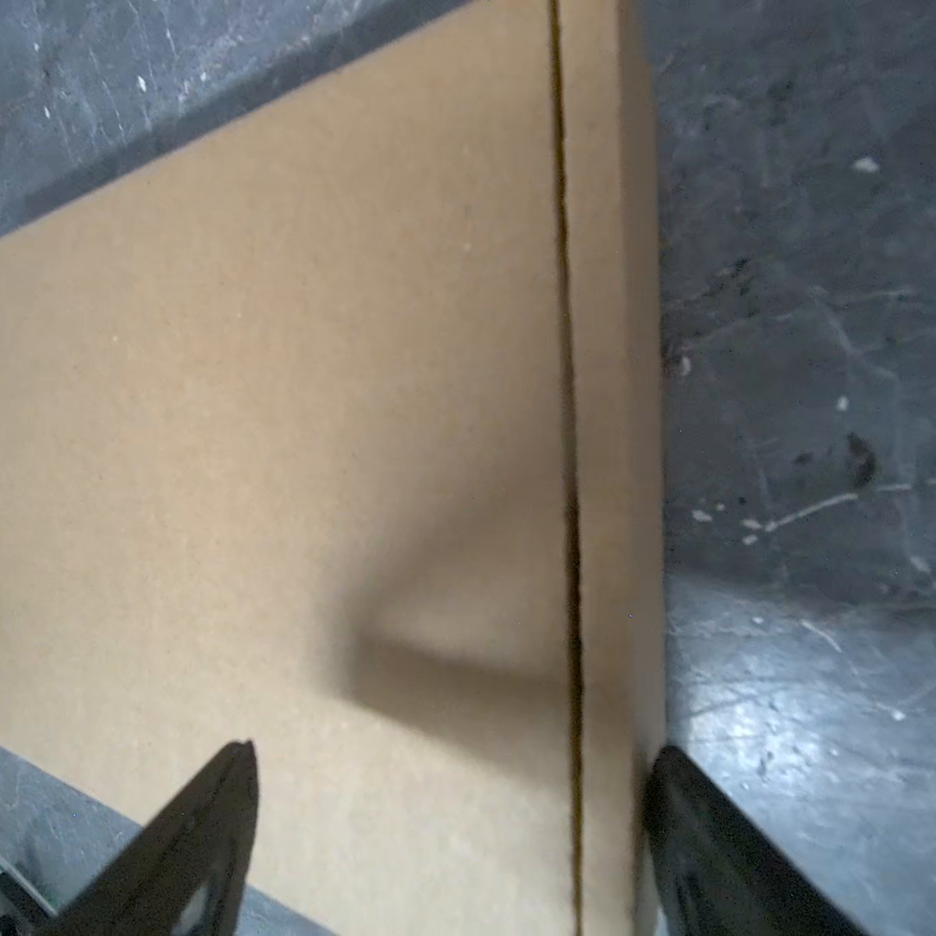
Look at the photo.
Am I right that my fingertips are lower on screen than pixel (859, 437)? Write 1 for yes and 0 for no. 1
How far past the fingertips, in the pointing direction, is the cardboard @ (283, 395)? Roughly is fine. 4 cm
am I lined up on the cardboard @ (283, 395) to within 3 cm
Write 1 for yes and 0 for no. 0
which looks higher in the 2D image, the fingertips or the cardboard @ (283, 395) the cardboard @ (283, 395)
